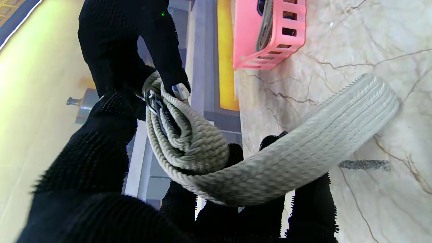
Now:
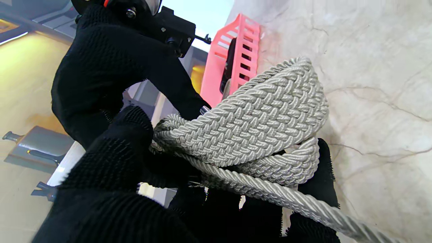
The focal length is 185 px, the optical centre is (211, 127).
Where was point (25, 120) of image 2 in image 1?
[77, 84]
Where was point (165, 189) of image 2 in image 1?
hidden
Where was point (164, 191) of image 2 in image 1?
hidden
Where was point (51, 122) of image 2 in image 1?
hidden
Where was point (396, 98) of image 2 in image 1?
out of view
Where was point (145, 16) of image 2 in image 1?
out of view
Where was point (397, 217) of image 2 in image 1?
out of view
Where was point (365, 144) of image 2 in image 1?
out of view
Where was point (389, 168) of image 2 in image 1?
out of view
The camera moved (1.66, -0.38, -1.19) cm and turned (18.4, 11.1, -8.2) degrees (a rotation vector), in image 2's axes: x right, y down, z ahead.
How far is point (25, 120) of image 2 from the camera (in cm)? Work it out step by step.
In image 1: (77, 84)
Lens distortion: small
Corrected for the turn = (77, 84) rotated by (-18.4, -11.1, 8.2) degrees = (25, 118)
Shift in y = 118 − 120 = -2 px, too small to triangulate
Depth ≈ 41.8 cm
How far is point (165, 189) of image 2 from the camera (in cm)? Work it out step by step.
In image 1: hidden, so can't triangulate
Depth ≈ 49.2 cm
